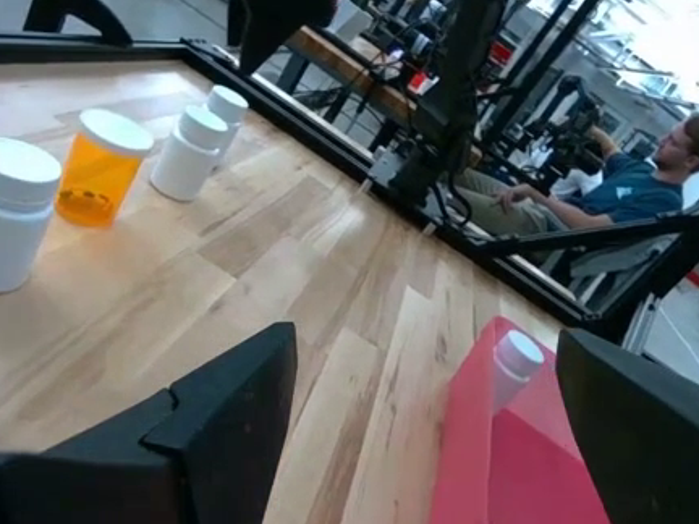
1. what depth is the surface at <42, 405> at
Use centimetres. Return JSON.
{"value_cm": 24.5}
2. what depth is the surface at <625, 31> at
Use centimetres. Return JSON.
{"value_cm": 439.7}
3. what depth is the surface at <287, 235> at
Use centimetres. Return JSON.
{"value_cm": 50.4}
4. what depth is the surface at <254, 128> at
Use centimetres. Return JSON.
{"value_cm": 69.0}
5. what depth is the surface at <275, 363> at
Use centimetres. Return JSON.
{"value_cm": 9.1}
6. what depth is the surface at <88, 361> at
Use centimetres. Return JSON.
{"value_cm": 27.6}
